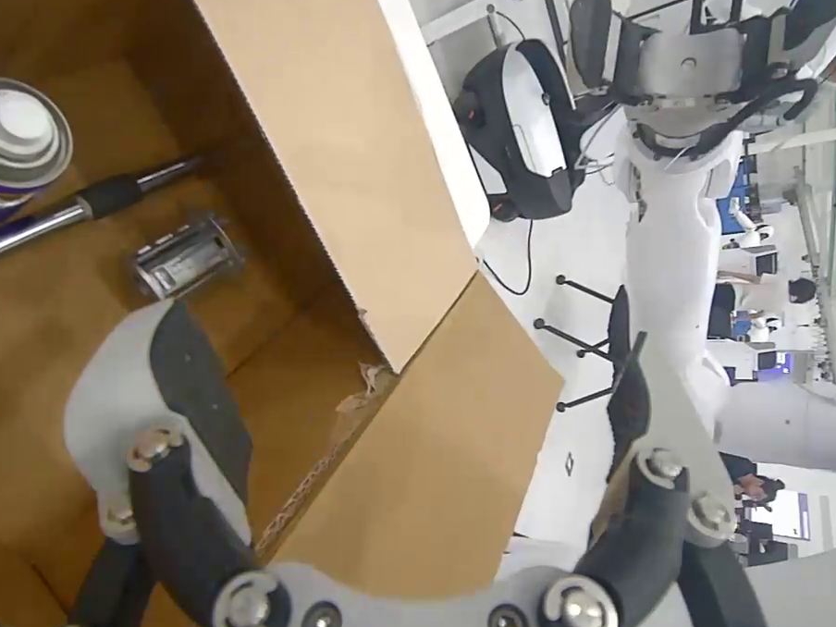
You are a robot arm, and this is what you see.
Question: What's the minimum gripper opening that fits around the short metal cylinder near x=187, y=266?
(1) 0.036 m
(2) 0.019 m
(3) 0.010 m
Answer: 1

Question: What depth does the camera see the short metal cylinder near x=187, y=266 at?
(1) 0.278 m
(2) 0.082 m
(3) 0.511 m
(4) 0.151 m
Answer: 1

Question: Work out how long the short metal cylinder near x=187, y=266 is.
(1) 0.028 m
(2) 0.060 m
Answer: 2

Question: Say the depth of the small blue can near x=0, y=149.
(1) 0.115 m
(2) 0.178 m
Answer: 2

